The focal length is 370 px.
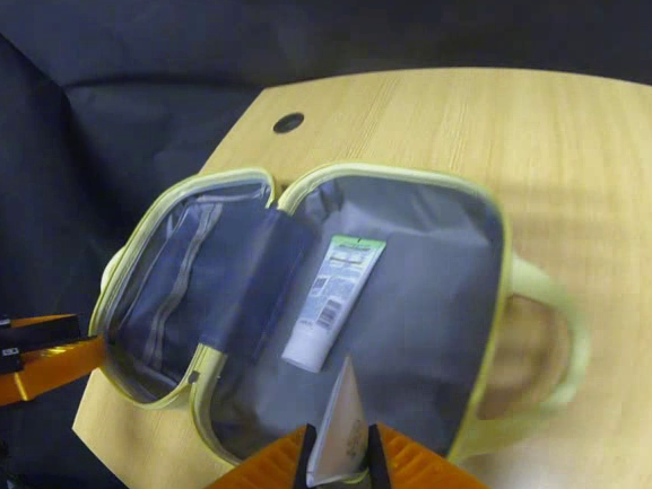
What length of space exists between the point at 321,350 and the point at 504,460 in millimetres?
189

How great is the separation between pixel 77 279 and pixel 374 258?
784mm

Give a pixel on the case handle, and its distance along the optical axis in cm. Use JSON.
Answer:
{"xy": [579, 348], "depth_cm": 23.5}

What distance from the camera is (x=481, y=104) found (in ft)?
1.362

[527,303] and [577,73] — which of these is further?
[577,73]

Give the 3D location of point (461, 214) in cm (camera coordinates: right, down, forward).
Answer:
(12.0, -3.2, 30.9)

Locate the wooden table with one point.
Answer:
(649, 199)

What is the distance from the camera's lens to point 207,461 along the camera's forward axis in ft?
1.008

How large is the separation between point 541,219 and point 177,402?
38.9 centimetres

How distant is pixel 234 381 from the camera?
0.299m

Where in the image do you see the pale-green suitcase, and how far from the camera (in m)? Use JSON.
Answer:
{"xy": [502, 255], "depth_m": 0.243}

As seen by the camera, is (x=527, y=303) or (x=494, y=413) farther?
(x=527, y=303)

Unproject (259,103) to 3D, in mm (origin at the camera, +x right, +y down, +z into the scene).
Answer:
(-127, -309, 646)

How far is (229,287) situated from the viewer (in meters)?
0.321

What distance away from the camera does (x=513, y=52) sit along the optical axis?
1.267ft

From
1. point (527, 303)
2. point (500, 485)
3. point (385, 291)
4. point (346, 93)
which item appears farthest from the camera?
point (346, 93)

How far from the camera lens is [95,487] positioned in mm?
668

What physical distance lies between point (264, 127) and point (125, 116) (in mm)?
332

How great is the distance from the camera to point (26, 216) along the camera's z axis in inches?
24.20

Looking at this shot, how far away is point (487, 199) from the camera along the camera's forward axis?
10.58 inches
